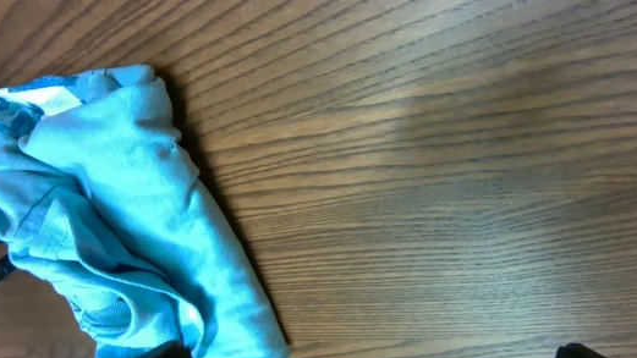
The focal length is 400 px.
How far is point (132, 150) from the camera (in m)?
0.216
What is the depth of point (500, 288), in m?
0.238
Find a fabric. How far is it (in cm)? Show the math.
Location: (102, 211)
Edge pixels: (41, 278), (210, 197)
Apparent size = sqrt((210 - 41)^2 + (278 - 197)^2) = 187 px
Actual size ≈ 11.0 cm
Distance = focal length * actual size / apparent size = 400 * 11.0 / 187 = 23.5 cm
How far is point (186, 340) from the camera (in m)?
0.269
